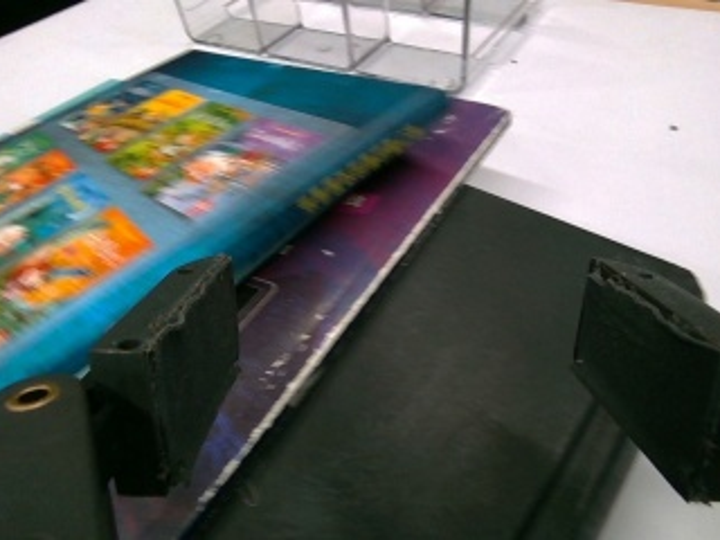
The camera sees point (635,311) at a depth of 0.077m.
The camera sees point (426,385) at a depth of 0.130m.
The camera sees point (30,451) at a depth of 0.052m.
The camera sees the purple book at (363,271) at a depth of 0.149m.
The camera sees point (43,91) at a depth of 0.363m.
